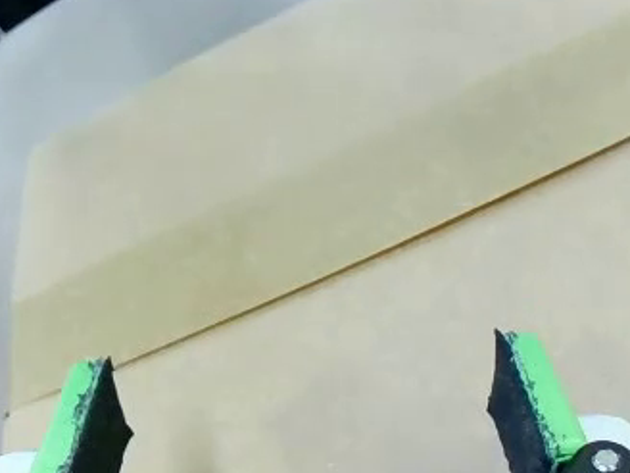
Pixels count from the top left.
<question>Find the depth of the point at (95,52). No need to be exact. Tell me briefly.</question>
<answer>Estimated at 57 cm.</answer>
<question>The point at (244,304) or the point at (448,414): which one is nearer the camera? Tell me briefly.</question>
<answer>The point at (448,414), it seems.</answer>
<question>Which of these two is further from the camera: the point at (218,139), the point at (348,304)? Tell me briefly.</question>
<answer>The point at (218,139) is the more distant one.</answer>
<question>Work out how far the point at (66,431) is from the camera's viewpoint. No need to be exact. Tell me briefly.</question>
<answer>The depth is 12 cm.</answer>
<question>the depth at the point at (352,93)? No need to be exact. Tell me briefly.</question>
<answer>About 25 cm from the camera.</answer>
<question>Q: distance between the point at (218,139) and the point at (448,414)? No need to be exact. Tell me briefly.</question>
<answer>Roughly 14 cm in a straight line.</answer>
<question>Estimate, in the real 3D scene, the distance from the point at (66,431) to the point at (95,52). No need to be exact. Tell me briefly.</question>
<answer>That's roughly 51 cm.</answer>
<question>distance from the point at (244,304) to the point at (348,304)? No need to be exact. Tell me briefly.</question>
<answer>3 cm or so.</answer>
